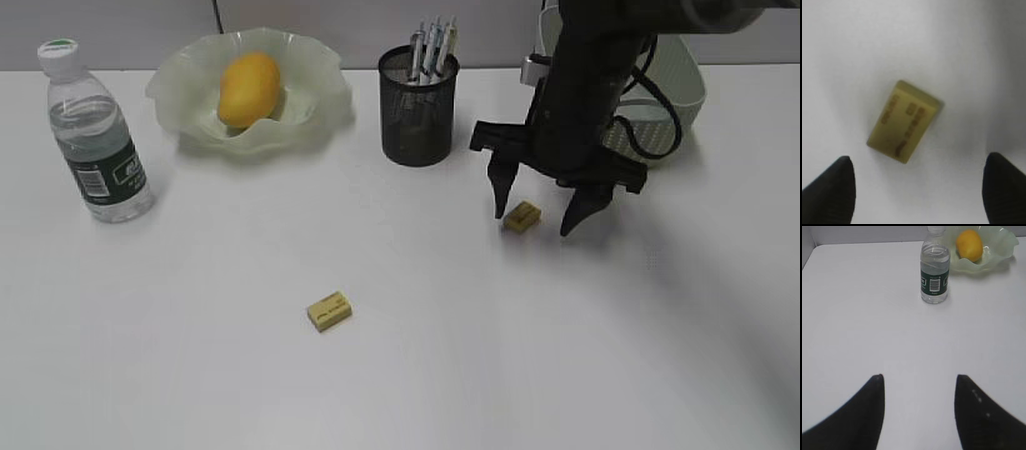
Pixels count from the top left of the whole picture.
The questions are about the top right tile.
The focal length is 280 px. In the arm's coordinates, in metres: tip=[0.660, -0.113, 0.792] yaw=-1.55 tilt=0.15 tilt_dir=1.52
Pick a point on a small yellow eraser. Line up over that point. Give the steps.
Small yellow eraser: pixel (905, 120)
Going straight down, the gripper lands at: (922, 165)
Error right in the picture ≈ -0.008 m
Error up in the picture ≈ 0.023 m
Picture right, in the arm's axes = (cos(yaw), sin(yaw)) = (cos(-1.55), sin(-1.55)) = (0.021, -1.000)
Picture up, in the arm's axes = (-sin(yaw), cos(yaw)) = (1.000, 0.021)
Move = error right * picture right + error up * picture up = -0.008 * (0.021, -1.000) + 0.023 * (1.000, 0.021) = (0.023, 0.008) m
Target = tip + move = (0.660, -0.113) + (0.023, 0.008) = (0.683, -0.105) m
Length of the move = sqrt(0.023^2 + 0.008^2) = 0.024 m
Lined up to begin with (within 0.02 m)? 0.024 >= 0.02, so no
